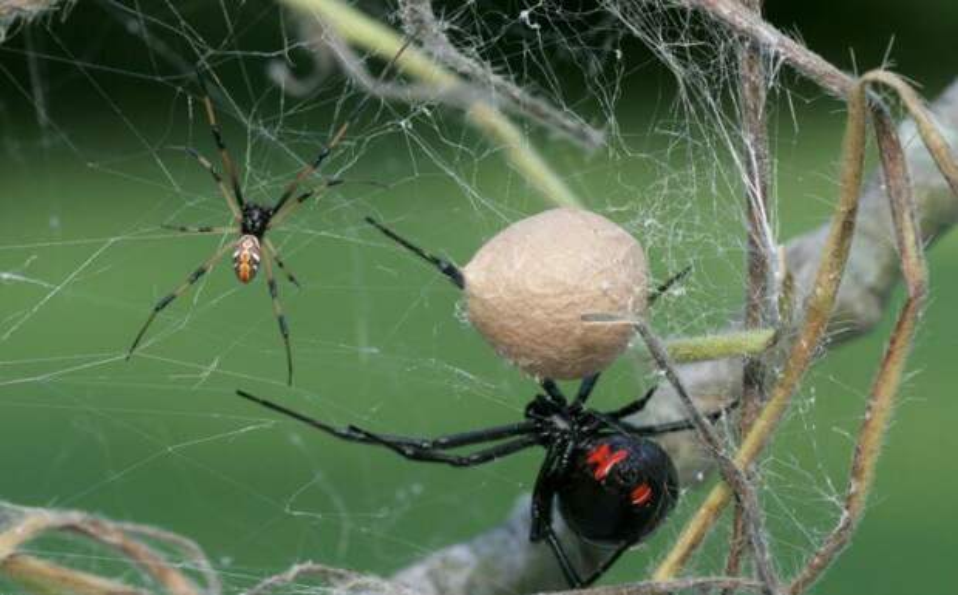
The extra depth of the large black spider at column 570, row 472 over the tan egg sac at column 557, row 292 is 0.023 m.
Seen from the camera, the point at column 166, row 363 lies at a depth of 0.184 m.
The real-world distance between the tan egg sac at column 557, row 292 and the large black spider at column 570, row 472 is approximately 0.027 m.
Along the camera's viewing axis, the point at column 407, row 45 is 0.150 m out.
The point at column 637, row 22 lies at roughly 0.159 m from the camera.
The camera is separated from the point at column 459, row 353 by 0.180 m.
The straight-line distance between the point at column 407, row 45 and the point at column 166, row 363 is 0.046 m.
